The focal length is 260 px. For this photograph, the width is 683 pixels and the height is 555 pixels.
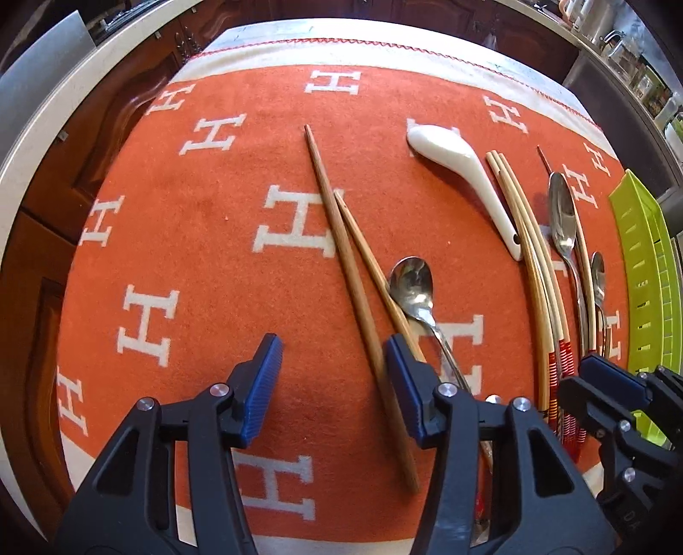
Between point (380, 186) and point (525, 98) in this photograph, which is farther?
point (525, 98)

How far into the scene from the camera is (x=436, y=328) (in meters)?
0.127

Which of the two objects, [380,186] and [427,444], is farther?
[380,186]

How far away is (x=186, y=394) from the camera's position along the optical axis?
116 mm

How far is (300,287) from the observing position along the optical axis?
0.137 m

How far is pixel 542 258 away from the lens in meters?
0.136

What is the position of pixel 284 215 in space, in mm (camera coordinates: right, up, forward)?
(-29, 31, 150)

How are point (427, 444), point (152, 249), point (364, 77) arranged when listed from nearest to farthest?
point (427, 444), point (152, 249), point (364, 77)

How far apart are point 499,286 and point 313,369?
118 millimetres

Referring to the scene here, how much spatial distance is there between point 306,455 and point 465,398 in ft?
0.285

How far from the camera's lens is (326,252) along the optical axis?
14.3 cm

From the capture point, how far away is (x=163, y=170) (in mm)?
164

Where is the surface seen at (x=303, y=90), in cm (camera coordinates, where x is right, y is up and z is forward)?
(-2.7, 15.6, 19.1)

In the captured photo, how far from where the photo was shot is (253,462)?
0.346ft

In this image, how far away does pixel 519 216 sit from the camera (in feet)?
0.476

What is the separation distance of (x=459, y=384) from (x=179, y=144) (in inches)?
10.26

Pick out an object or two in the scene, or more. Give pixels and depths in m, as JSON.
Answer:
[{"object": "small steel spoon", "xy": [412, 281], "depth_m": 0.128}, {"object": "orange cloth", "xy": [205, 239], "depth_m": 0.145}]

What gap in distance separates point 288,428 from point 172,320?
3.47 inches
